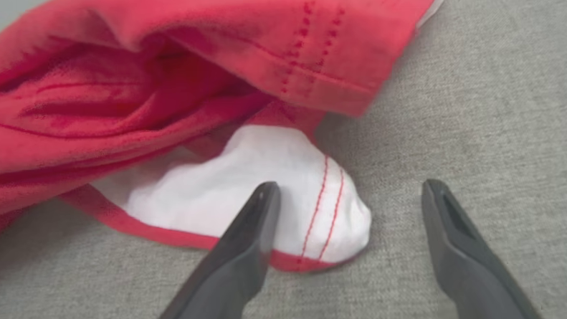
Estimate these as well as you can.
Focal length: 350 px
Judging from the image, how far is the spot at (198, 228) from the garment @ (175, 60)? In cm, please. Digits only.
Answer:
5.3
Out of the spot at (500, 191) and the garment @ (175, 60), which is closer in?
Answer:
spot at (500, 191)
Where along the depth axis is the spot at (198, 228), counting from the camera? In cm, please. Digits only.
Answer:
12.2
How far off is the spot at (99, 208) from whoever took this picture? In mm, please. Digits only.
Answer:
148
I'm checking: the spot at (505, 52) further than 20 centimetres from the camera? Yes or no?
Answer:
No.
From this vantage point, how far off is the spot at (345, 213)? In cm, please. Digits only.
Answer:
10.1
